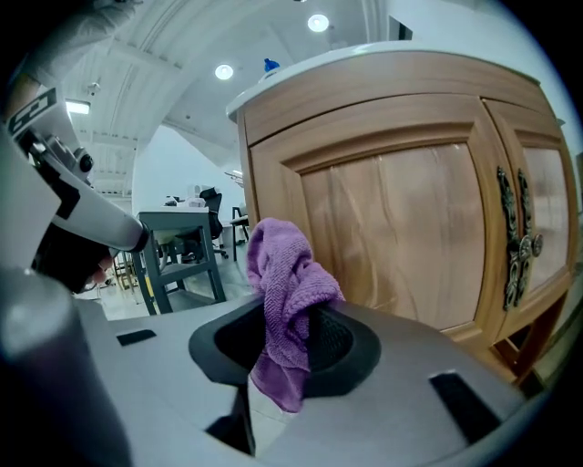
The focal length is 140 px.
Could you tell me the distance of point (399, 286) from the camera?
98 mm

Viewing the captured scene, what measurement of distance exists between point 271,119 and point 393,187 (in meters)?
0.140

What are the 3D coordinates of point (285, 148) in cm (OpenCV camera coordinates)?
(-0.3, -8.1, 12.6)

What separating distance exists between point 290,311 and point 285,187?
10.5 cm

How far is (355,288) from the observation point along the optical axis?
4.52 inches

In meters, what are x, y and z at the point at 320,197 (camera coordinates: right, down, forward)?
(0.029, -0.030, 0.123)

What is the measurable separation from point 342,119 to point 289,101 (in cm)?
6.3

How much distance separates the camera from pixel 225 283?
2.750 feet

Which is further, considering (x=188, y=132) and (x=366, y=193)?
(x=188, y=132)

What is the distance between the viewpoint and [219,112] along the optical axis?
344.6cm

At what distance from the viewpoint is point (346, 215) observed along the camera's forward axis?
0.115 m

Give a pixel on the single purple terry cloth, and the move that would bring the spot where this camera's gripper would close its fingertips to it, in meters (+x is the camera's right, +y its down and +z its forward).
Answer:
(282, 274), offset (0.003, -0.026, -0.025)

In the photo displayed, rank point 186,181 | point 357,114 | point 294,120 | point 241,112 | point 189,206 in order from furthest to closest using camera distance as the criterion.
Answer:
1. point 186,181
2. point 189,206
3. point 241,112
4. point 294,120
5. point 357,114

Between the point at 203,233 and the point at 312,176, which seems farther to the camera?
the point at 203,233

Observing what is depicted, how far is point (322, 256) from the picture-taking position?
12.6 centimetres

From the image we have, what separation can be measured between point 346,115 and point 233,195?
17.166ft

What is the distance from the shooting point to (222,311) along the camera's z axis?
66 millimetres

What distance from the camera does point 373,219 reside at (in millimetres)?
106
